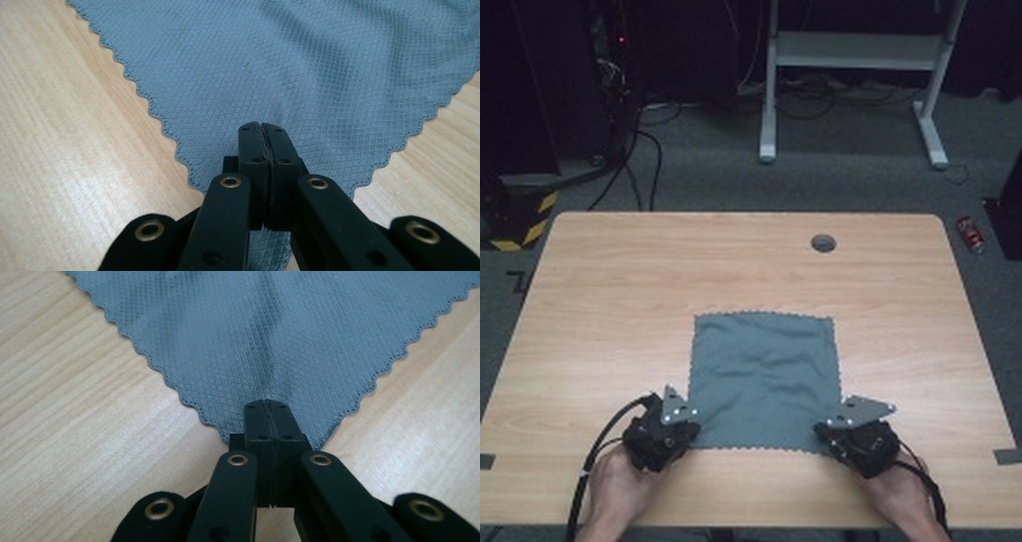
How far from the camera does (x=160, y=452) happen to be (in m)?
0.11

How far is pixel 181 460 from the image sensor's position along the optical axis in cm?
11.0

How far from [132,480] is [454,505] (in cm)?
13.7

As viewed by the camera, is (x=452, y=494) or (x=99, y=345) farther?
(x=99, y=345)

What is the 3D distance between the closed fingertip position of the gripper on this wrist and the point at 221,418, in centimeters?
1.9

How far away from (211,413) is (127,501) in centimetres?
5.2

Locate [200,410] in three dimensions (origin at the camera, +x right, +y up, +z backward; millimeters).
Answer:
(-19, -2, -118)

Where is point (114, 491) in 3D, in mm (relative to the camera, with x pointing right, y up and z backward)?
(-55, -37, -107)

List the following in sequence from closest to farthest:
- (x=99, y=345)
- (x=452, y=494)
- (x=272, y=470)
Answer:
(x=272, y=470) → (x=452, y=494) → (x=99, y=345)

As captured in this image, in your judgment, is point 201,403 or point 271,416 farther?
point 201,403

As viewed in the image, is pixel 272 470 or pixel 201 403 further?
pixel 201 403

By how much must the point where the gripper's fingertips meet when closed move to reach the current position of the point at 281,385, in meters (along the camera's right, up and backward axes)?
(0.011, 0.018, -0.008)

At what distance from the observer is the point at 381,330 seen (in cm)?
13.1

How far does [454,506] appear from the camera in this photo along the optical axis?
10.1cm

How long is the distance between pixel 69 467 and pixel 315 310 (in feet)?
0.48

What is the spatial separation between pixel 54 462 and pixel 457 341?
0.21 metres

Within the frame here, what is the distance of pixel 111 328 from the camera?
0.445 ft

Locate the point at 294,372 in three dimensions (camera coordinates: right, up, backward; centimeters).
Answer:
(2.7, 1.7, -12.4)

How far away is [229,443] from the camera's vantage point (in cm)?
10.1

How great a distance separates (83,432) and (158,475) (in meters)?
0.04

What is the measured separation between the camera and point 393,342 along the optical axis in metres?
0.13

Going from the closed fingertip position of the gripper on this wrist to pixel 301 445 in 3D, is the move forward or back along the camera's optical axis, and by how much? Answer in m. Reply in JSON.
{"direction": "back", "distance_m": 0.037}

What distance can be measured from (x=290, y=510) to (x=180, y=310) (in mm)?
117

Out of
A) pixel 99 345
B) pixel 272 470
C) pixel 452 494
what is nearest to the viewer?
pixel 272 470

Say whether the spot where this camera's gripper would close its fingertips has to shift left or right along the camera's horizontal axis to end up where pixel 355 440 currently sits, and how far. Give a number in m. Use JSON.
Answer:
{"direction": "right", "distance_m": 0.043}

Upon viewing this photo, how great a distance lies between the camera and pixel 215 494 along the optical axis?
5.9 centimetres

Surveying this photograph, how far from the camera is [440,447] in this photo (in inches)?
4.30
